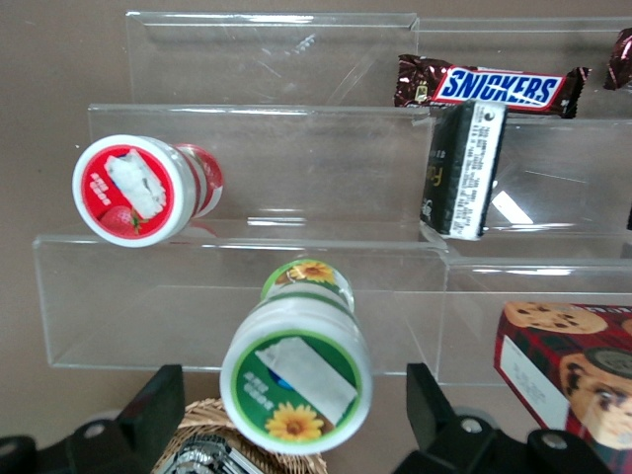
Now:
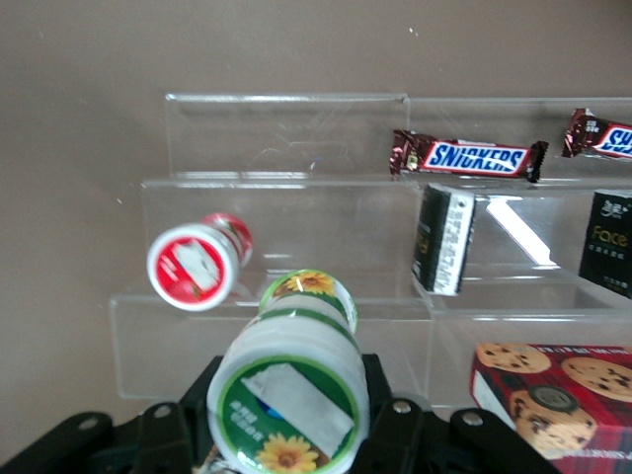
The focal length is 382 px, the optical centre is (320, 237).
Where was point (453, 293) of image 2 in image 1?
[474, 237]
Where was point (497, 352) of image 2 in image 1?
[532, 310]
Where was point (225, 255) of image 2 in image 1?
[175, 172]
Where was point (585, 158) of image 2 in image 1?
[629, 94]
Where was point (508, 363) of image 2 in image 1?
[549, 323]
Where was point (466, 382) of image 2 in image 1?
[490, 351]
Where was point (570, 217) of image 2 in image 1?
[607, 169]
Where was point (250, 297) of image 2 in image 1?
[215, 241]
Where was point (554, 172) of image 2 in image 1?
[592, 110]
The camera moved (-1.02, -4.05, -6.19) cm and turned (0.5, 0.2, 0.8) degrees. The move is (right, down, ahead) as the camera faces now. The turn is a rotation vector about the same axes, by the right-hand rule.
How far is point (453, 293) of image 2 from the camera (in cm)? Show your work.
Match in image 1: (474, 237)
Lens distortion: small
Without the rotation = (474, 237) rotated by (-0.5, -0.2, -0.8) degrees = (472, 238)
Shift in y = 238 - 293 = -55 px
Pixels from centre = 238 - 237 = 1 px
Depth = (focal length · move down - pixels from centre · move ahead) / shift = (382 · (-4.05) - 1 · (-6.19)) / (-55) = (-1547.1 - (-6.19)) / (-55) = -1540.91 / (-55) = 28.0 cm
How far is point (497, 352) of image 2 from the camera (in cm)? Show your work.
Match in image 1: (532, 310)
Lens distortion: small
Without the rotation = (532, 310) rotated by (-0.5, -0.2, -0.8) degrees = (532, 310)
Shift in y = 310 - 352 = -42 px
Pixels from centre = 310 - 237 = 73 px
Depth = (focal length · move down - pixels from centre · move ahead) / shift = (382 · (-4.05) - 73 · (-6.19)) / (-42) = (-1547.1 - (-451.87)) / (-42) = -1095.23 / (-42) = 26.1 cm
